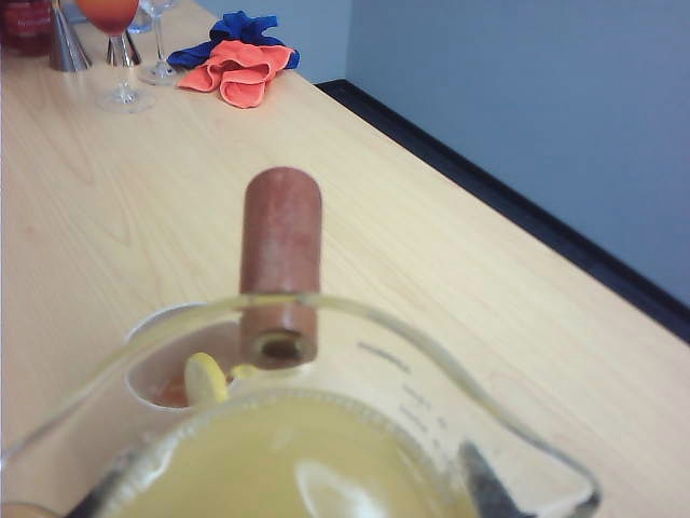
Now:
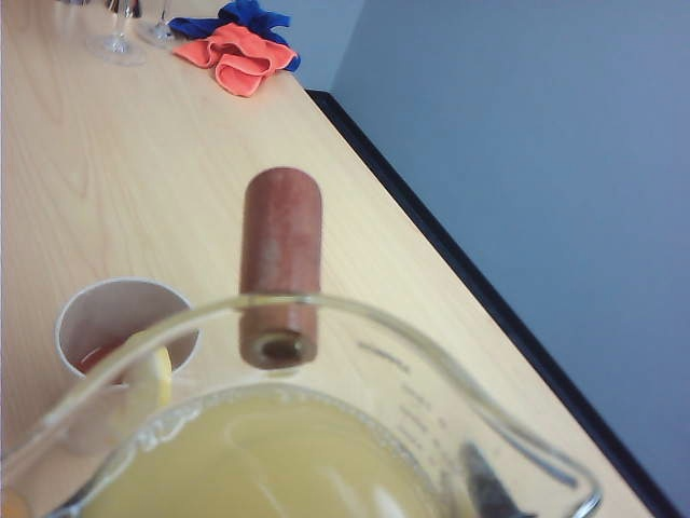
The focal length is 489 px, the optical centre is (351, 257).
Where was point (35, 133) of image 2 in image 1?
[72, 198]
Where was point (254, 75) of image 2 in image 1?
[257, 83]
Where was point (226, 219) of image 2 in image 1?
hidden
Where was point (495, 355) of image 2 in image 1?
[569, 291]
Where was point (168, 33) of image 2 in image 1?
[169, 70]
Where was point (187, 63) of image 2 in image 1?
[192, 92]
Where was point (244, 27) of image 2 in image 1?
[236, 40]
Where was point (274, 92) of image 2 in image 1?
[281, 94]
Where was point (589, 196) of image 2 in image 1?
[640, 100]
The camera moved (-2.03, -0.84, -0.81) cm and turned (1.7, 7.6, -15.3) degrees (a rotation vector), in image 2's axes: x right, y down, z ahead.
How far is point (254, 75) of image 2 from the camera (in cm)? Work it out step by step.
Same point in image 1: (257, 83)
Lens distortion: small
Corrected for the turn = (257, 83) rotated by (-1.7, -7.6, 15.3) degrees = (239, 67)
Disparity in x = 239 - 254 = -15 px
Pixels from centre = 239 - 351 = -112 px
Depth = (focal length × move right - pixels from centre × move ahead) / disparity = (489 × (-2.03) - (-112) × (-0.81)) / (-15) = (-992.67 - 90.72) / (-15) = -1083.39 / (-15) = 72.2 cm
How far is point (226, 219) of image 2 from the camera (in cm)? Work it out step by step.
Same point in image 1: hidden, so can't triangulate
Depth by eye ≈ 51.5 cm
